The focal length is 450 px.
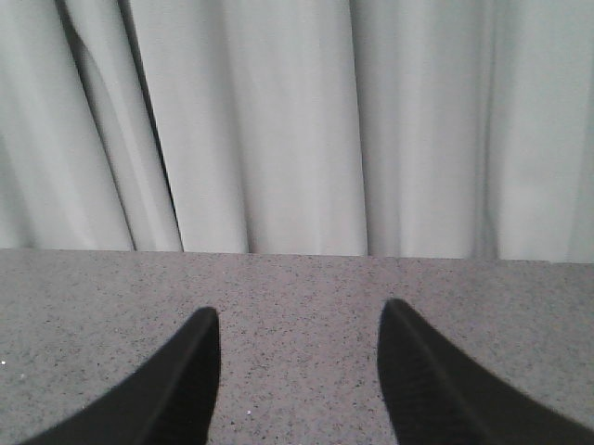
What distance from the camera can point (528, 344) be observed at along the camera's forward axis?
0.453m

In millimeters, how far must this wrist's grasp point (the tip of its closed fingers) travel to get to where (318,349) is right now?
365

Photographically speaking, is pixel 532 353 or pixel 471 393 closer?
pixel 471 393

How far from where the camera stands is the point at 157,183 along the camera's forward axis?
620mm

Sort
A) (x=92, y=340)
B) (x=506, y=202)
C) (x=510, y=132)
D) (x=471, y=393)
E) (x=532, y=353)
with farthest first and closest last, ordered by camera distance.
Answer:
(x=506, y=202) → (x=510, y=132) → (x=92, y=340) → (x=532, y=353) → (x=471, y=393)

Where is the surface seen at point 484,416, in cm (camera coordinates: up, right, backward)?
(-2.9, 2.6, -6.6)

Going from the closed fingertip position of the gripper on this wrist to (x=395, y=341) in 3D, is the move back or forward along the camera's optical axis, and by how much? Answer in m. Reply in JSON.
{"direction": "back", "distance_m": 0.019}

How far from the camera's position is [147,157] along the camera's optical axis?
60.3 cm

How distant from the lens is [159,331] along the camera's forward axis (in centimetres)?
50.8

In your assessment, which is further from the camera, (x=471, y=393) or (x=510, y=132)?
(x=510, y=132)

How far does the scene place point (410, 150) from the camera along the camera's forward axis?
55.4 cm

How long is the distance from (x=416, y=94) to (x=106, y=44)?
37.0cm

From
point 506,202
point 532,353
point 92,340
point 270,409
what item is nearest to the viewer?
point 270,409

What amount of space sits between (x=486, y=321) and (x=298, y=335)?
20.1 cm

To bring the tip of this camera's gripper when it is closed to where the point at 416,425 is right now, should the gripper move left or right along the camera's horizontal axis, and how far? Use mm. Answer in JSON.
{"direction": "right", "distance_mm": 22}

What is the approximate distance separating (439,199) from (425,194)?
20 millimetres

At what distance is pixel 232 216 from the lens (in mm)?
627

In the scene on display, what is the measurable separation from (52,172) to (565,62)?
0.658m

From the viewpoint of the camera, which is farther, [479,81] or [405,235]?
[405,235]

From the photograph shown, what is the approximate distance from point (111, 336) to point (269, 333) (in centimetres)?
17.6

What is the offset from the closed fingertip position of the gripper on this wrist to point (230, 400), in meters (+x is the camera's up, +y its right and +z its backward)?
(-0.138, -0.064, -0.298)

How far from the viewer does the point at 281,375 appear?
1.433 ft

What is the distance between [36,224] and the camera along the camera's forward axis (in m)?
0.703

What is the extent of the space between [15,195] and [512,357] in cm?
69.3

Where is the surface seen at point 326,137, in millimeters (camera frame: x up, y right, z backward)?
(92, 32, -554)

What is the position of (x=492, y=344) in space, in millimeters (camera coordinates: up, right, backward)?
(-131, 192, -457)

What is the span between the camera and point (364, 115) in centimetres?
56.3
